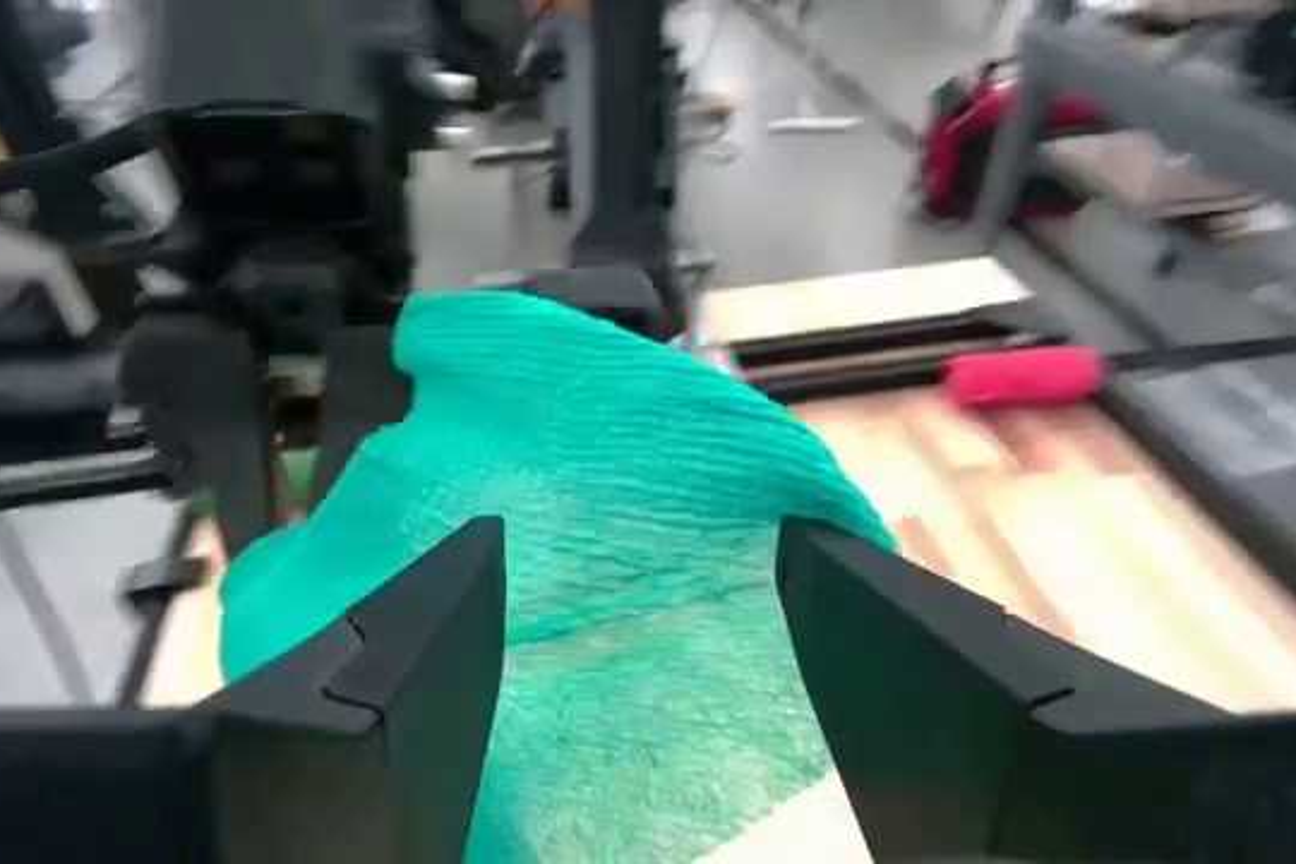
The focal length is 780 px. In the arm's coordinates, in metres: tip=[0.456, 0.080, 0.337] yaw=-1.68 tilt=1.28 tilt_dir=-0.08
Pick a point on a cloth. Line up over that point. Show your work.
Cloth: at (658, 536)
Where the gripper would land: (652, 666)
Gap right in the image ≈ 0.003 m
Gap up in the image ≈ 0.013 m
Image right, in the arm's axes = (cos(yaw), sin(yaw)) = (cos(-1.68), sin(-1.68)) = (-0.109, -0.994)
Image up, in the arm's axes = (-sin(yaw), cos(yaw)) = (0.994, -0.109)
Move = gap right × image right + gap up × image up = 0.003 × (-0.109, -0.994) + 0.013 × (0.994, -0.109) = (0.013, -0.004) m
New position = tip + move = (0.456, 0.080) + (0.013, -0.004) = (0.469, 0.076) m
Length of the move = √(0.013² + (-0.004)²) = 0.014 m
Lined up before moving (within 0.02 m)? 0.014 < 0.02, so yes
